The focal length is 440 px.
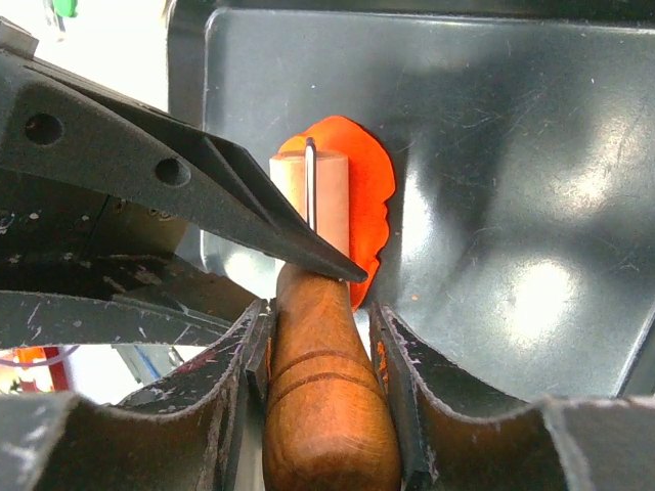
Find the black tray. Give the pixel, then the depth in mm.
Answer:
(571,153), 162 mm

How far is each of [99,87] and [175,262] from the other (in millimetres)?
72

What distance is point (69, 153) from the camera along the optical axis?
0.349 feet

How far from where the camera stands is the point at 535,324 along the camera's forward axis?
0.18 m

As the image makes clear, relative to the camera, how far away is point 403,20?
8.02 inches

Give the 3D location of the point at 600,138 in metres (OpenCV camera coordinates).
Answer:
(0.098, -0.038, 0.154)

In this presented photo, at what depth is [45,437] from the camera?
3.2 cm

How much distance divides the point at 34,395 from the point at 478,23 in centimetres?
19.6

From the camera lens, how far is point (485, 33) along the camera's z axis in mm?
177

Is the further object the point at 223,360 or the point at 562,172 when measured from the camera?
the point at 562,172

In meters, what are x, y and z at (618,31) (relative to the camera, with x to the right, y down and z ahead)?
(0.098, -0.072, 0.145)

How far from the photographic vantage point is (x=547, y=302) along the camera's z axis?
17.8 cm

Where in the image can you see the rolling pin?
[309, 195]

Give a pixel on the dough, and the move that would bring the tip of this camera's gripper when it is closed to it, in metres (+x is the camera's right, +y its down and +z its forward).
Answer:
(377, 195), offset (0.025, -0.047, 0.075)

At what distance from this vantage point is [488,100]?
18.1 cm

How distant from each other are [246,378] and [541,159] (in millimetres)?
144

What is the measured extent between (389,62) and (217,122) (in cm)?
16.5

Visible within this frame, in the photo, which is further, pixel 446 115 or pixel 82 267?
pixel 446 115

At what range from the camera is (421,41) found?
19.9cm

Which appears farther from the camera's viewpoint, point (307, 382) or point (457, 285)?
point (457, 285)
